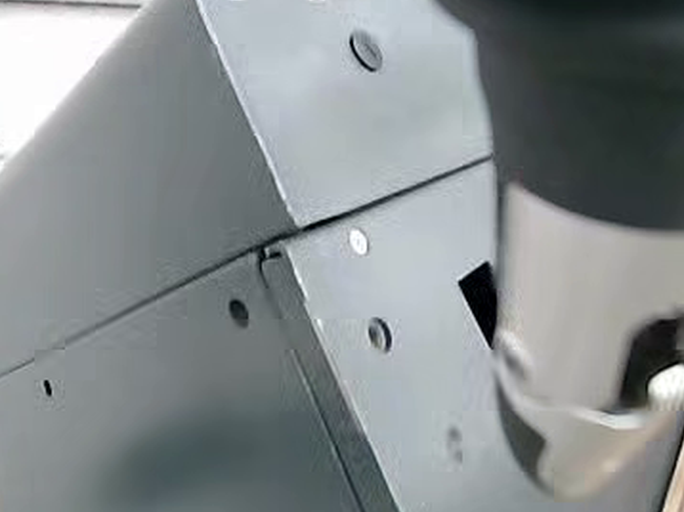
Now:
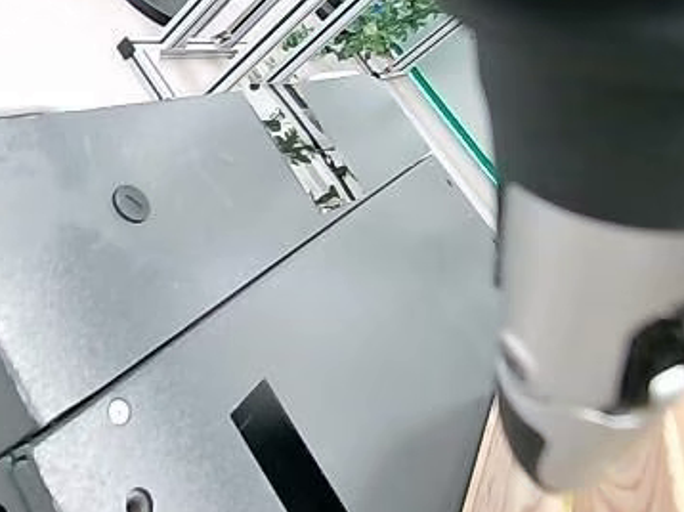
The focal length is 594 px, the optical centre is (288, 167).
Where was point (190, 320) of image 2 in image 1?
[419, 178]
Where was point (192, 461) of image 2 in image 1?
[423, 312]
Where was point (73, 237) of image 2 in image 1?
[317, 64]
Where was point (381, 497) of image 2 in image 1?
hidden
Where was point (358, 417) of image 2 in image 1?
hidden
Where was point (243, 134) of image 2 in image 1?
hidden
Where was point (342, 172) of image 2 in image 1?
hidden
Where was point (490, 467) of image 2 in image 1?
out of view
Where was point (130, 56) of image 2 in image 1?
out of view
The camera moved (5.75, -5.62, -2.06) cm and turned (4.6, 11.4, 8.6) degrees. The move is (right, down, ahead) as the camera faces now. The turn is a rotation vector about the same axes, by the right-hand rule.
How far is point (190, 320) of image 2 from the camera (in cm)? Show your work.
Match in image 1: (419, 178)
Lens distortion: small
With the camera's turn undone = (419, 178) rotated by (-4.6, -11.4, -8.6) degrees = (303, 214)
Disparity in x = 303 − 190 = 113 px
Pixels from centre = 303 − 288 = 15 px
Depth = (focal length × move right − pixels from centre × move ahead) / disparity = (594 × 5.75 − 15 × (-2.06)) / 113 = (3415.5 − (-30.9)) / 113 = 3446.4 / 113 = 30.5 cm
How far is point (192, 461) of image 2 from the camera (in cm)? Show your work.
Match in image 1: (423, 312)
Lens distortion: small
With the camera's turn undone = (423, 312) rotated by (-4.6, -11.4, -8.6) degrees = (328, 346)
Disparity in x = 328 − 192 = 136 px
Pixels from centre = 328 − 288 = 40 px
Depth = (focal length × move right − pixels from centre × move ahead) / disparity = (594 × 5.75 − 40 × (-2.06)) / 136 = (3415.5 − (-82.4)) / 136 = 3497.9 / 136 = 25.7 cm
